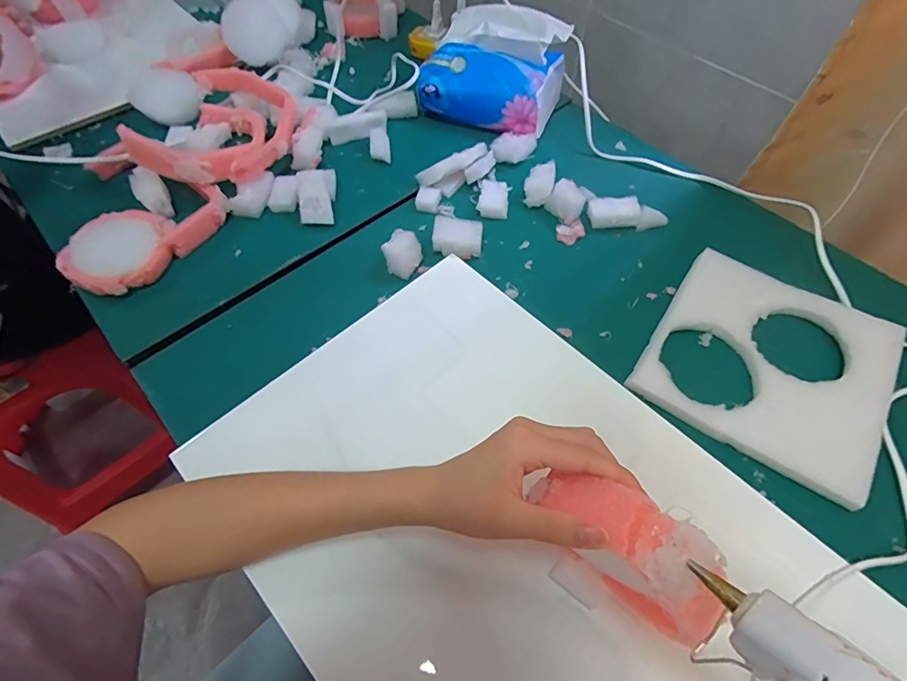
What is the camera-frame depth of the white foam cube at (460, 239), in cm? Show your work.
Edge pixels: (431, 237), (482, 237)
True span across the line of sight ≈ 5.0 cm
Apparent span = 482 − 431 = 51 px
Focal length ≈ 480 px
Distance from the camera = focal length × true span ÷ apparent span = 480 × 5.0 ÷ 51 = 47.1 cm
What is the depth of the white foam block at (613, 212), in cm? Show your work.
Edge pixels: (586, 213), (640, 211)
True span across the line of sight ≈ 5.6 cm
Apparent span = √((640 − 586)² + (213 − 211)²) = 54 px
Distance from the camera = focal length × true span ÷ apparent span = 480 × 5.6 ÷ 54 = 49.8 cm
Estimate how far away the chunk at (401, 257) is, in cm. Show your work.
Edge pixels: (401, 229), (401, 279)
True span across the line of sight ≈ 4.8 cm
Apparent span = 279 − 229 = 50 px
Distance from the camera = focal length × true span ÷ apparent span = 480 × 4.8 ÷ 50 = 46.1 cm
